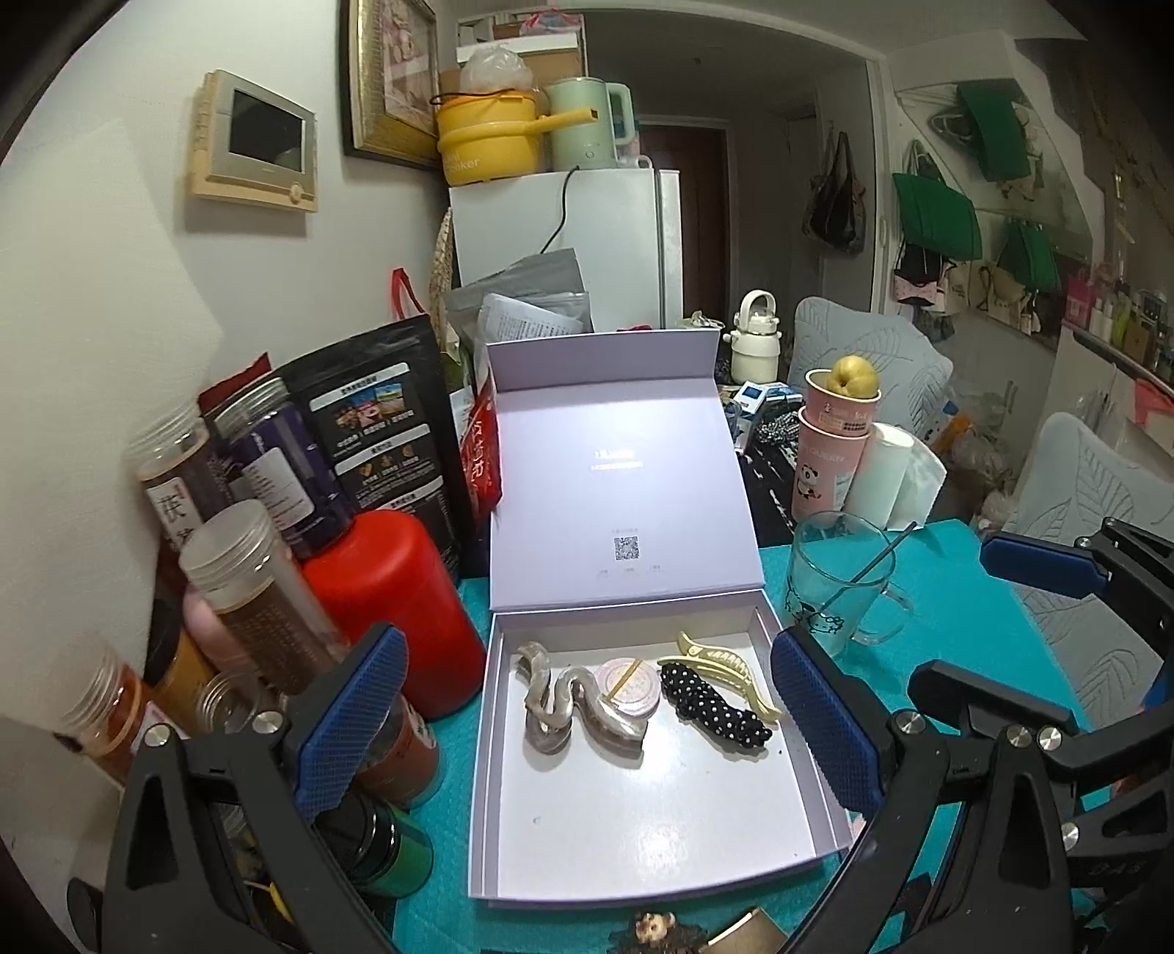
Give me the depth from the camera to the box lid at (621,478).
roughly 39.0 cm
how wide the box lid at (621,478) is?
roughly 21.2 cm
